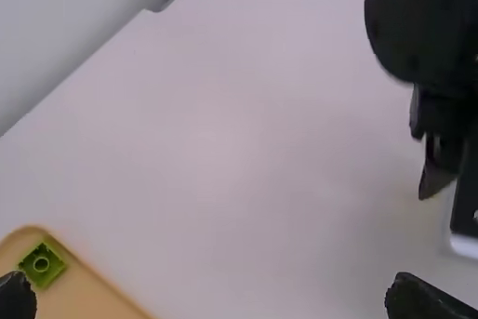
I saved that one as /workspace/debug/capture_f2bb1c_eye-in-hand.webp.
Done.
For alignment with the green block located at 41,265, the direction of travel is left.
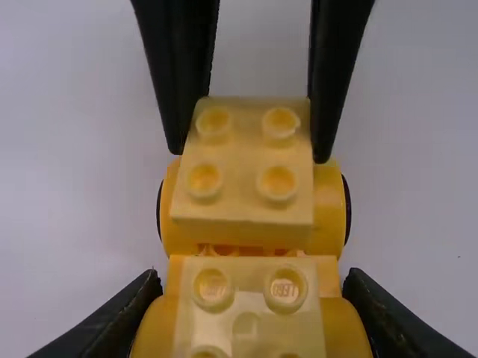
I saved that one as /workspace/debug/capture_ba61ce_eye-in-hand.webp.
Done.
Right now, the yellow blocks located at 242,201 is 4.2 cm from the gripper tips.
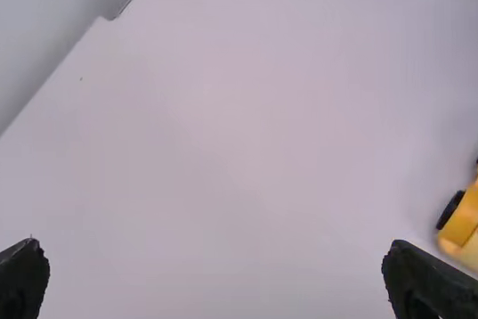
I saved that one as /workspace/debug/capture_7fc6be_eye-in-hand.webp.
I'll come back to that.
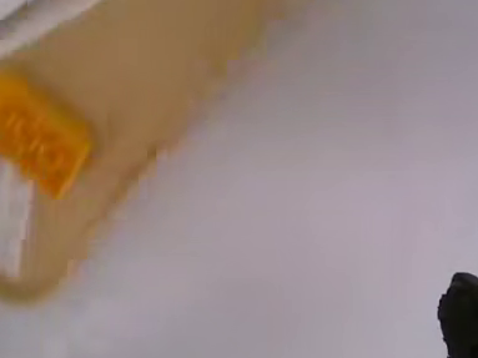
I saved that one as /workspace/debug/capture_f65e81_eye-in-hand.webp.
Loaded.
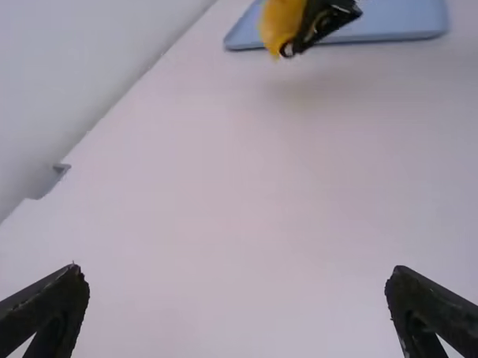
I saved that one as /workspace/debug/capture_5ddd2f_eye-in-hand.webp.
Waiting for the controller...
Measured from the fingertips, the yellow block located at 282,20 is 33.1 cm away.
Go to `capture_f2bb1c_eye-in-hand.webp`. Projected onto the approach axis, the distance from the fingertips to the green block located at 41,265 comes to 18.8 cm.
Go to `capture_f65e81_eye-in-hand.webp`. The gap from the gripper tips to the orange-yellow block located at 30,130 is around 17.8 cm.
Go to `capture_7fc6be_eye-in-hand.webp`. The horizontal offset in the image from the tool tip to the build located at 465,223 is 13.6 cm to the right.
